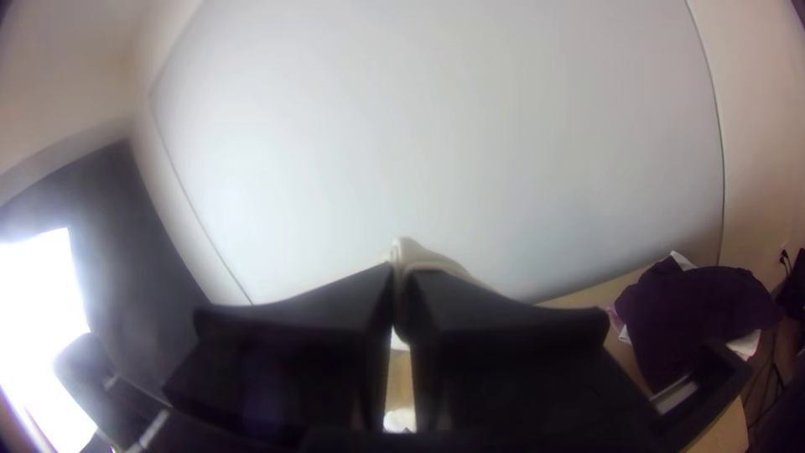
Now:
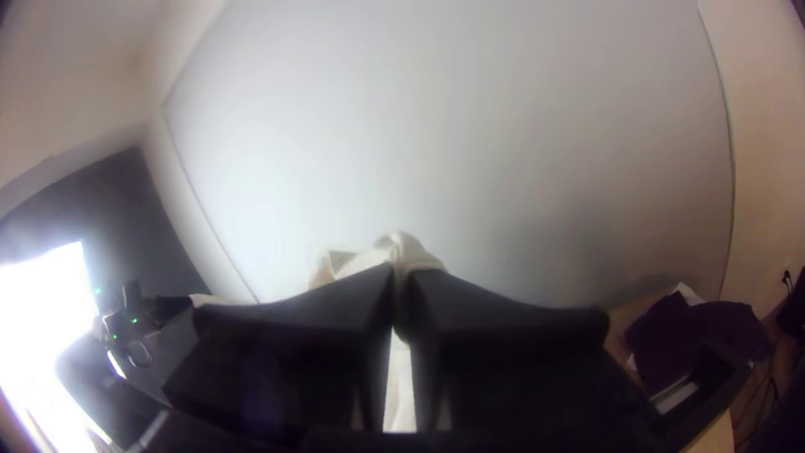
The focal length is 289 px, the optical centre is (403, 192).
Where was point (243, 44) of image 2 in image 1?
[224, 32]
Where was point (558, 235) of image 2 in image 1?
[540, 205]
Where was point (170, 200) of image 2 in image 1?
[158, 196]
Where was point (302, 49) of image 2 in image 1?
[279, 33]
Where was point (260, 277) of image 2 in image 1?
[245, 266]
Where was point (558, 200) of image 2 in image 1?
[538, 168]
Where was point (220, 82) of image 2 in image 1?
[203, 71]
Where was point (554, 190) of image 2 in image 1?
[533, 157]
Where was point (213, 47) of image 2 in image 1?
[196, 38]
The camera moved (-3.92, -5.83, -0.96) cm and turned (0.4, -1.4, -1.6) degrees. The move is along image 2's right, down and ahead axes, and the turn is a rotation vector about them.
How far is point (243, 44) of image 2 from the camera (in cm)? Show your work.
In image 1: (224, 32)
Lens distortion: too large to triangulate
Estimated depth ≈ 71.5 cm
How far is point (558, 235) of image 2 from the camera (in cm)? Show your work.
In image 1: (540, 205)
Lens distortion: too large to triangulate
Estimated depth ≈ 60.6 cm
